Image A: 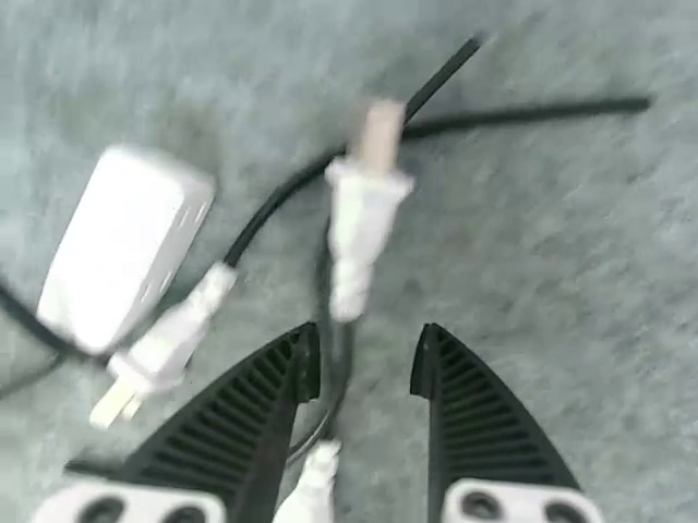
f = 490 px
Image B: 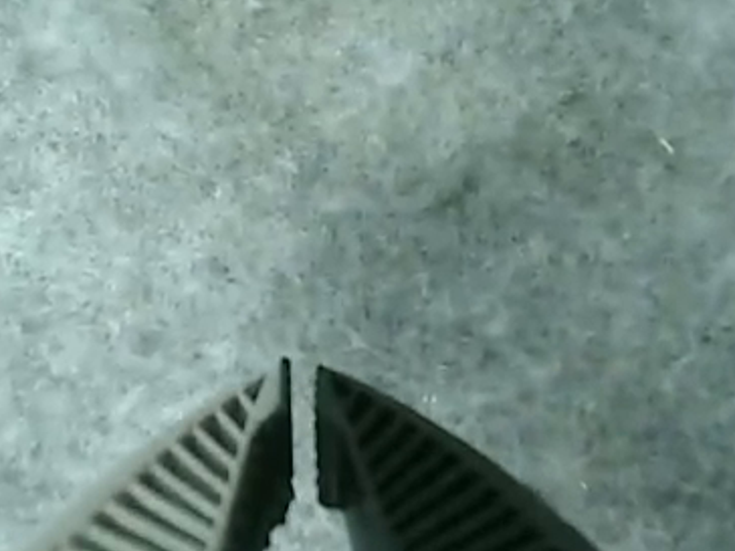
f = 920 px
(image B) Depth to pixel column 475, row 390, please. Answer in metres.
about 0.139 m
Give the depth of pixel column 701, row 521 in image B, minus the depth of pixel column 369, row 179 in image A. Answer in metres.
0.026 m
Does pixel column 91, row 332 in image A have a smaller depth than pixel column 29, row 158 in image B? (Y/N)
Y
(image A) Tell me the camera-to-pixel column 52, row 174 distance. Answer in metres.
about 0.144 m
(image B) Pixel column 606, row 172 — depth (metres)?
about 0.132 m
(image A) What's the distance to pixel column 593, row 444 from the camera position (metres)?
about 0.146 m
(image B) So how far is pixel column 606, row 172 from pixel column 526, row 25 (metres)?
about 0.024 m
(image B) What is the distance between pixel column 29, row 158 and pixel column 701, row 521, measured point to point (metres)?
about 0.116 m
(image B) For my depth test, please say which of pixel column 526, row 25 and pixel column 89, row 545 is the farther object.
pixel column 526, row 25
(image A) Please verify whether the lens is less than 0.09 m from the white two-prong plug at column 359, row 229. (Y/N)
N
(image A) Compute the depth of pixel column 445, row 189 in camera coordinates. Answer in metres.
about 0.137 m
